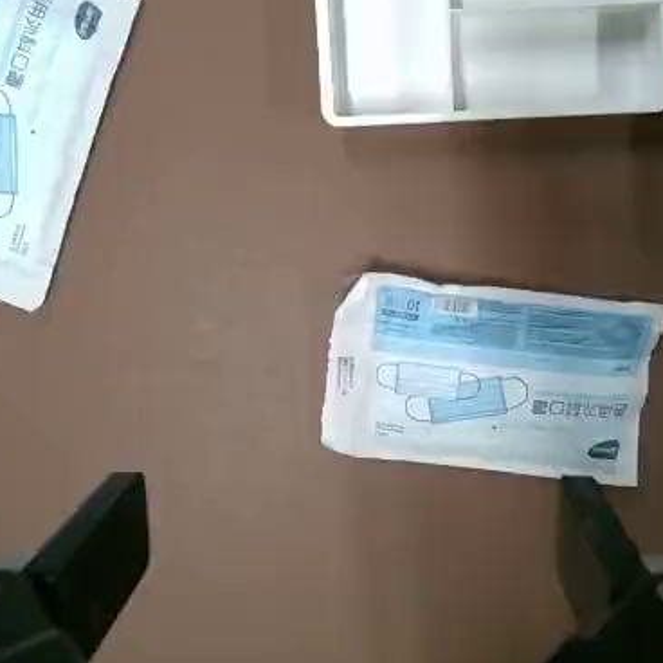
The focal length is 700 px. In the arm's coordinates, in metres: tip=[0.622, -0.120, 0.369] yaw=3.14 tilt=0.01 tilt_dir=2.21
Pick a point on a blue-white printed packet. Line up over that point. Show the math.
Blue-white printed packet: pixel (490, 373)
Going straight down, the gripper lands at: (387, 260)
Error right in the picture ≈ 0.075 m
Error up in the picture ≈ -0.083 m
Picture right, in the arm's axes = (cos(yaw), sin(yaw)) = (cos(3.14), sin(3.14)) = (-1.000, 0.002)
Picture up, in the arm's axes = (-sin(yaw), cos(yaw)) = (-0.002, -1.000)
Move = error right × picture right + error up × picture up = 0.075 × (-1.000, 0.002) + (-0.083) × (-0.002, -1.000) = (-0.075, 0.083) m
Target = tip + move = (0.622, -0.120) + (-0.075, 0.083) = (0.547, -0.037) m
Distance to move = √((-0.075)² + 0.083²) = 0.112 m
Lined up to begin with (within 0.02 m)? 0.112 ≥ 0.02, so no
